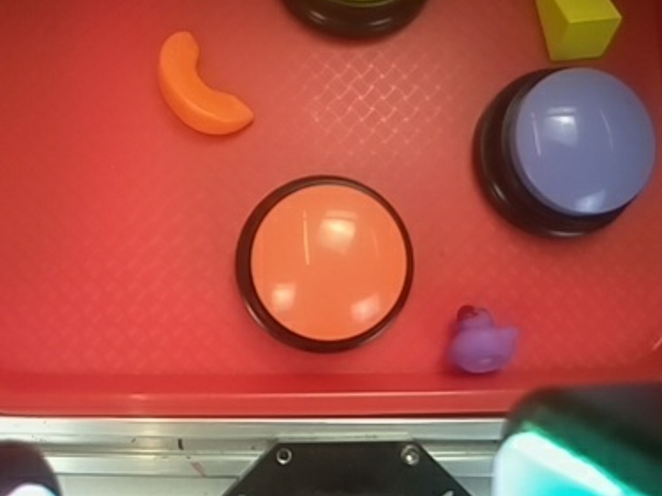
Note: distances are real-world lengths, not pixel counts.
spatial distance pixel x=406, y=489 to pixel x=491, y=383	0.069m
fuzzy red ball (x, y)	No fuzzy red ball in this image
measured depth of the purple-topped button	0.291m
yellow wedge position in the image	x=569, y=4
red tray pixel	x=73, y=299
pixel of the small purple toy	x=482, y=343
